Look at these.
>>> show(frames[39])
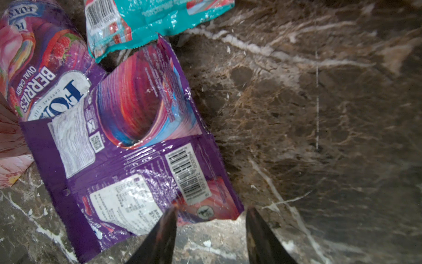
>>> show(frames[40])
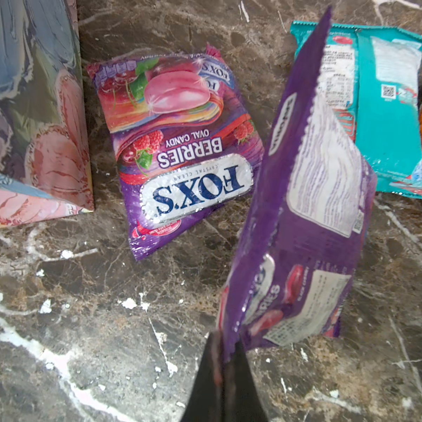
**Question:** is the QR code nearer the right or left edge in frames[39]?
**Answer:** Left.

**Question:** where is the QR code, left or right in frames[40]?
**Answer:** Right.

